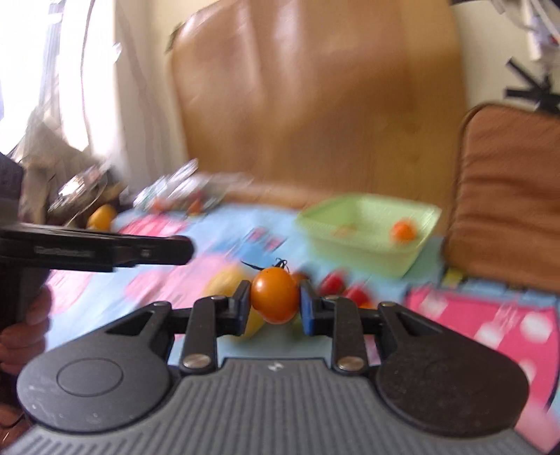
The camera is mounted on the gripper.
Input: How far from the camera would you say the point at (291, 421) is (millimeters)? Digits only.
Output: 38
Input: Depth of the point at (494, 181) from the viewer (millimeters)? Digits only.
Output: 306
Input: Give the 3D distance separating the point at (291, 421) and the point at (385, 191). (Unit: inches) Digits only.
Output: 19.2
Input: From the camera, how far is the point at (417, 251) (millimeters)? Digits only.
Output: 255
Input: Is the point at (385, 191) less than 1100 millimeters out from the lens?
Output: yes
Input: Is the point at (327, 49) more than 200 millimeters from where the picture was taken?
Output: yes
